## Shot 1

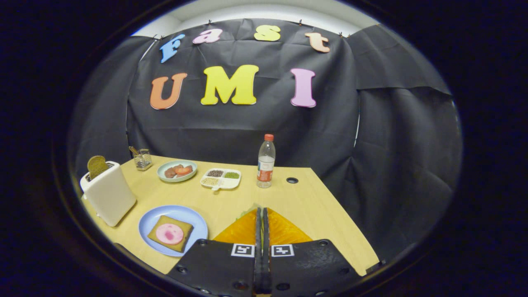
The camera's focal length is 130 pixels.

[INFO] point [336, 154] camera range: 85.6 centimetres
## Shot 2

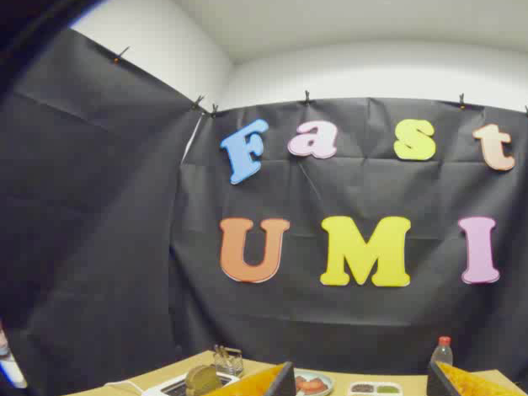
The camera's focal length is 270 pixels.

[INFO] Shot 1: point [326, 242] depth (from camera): 6.0 centimetres
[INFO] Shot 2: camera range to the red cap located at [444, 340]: 47.9 centimetres
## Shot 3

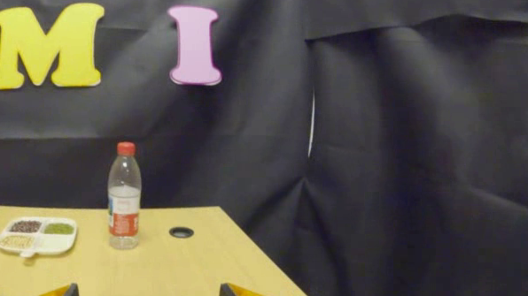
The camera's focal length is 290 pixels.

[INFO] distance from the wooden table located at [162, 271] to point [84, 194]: 47.2 centimetres
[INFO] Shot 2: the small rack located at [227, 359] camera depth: 70.0 centimetres
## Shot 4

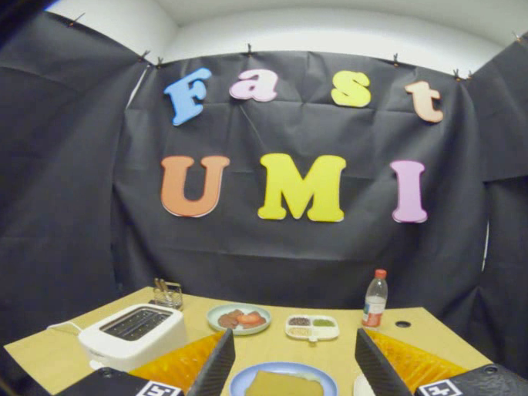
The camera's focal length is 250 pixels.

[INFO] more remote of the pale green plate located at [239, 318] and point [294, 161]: Point [294, 161]
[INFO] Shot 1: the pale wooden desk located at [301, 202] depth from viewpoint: 43.6 centimetres
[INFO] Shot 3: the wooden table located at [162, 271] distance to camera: 43.0 centimetres
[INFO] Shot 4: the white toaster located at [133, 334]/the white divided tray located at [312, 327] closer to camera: The white toaster
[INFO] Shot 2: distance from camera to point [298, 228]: 111.1 centimetres
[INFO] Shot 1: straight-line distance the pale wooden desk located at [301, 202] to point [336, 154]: 58.9 centimetres
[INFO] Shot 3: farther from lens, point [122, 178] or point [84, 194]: Point [84, 194]
